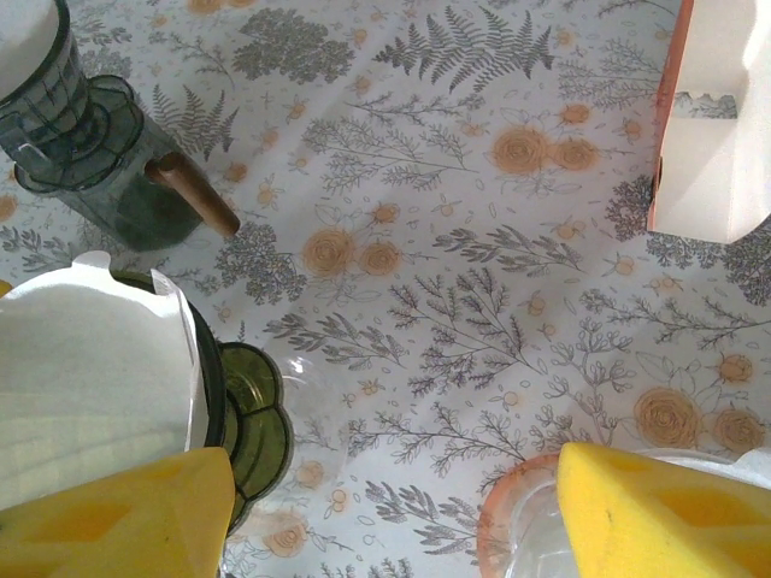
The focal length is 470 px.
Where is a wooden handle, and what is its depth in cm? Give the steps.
Position in the image: (199, 199)
Edges: (158, 159), (238, 224)
Size in pixels = √((238 - 158)² + (224 - 159)²) = 103 px
Real size ≈ 7.7 cm
Depth = focal length · real size / size in pixels = 470 · 7.7 / 103 = 35.1 cm
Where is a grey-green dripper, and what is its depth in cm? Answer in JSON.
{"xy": [84, 134], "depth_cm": 29.1}
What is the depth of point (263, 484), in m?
0.207
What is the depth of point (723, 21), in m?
0.297
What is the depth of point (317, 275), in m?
0.363
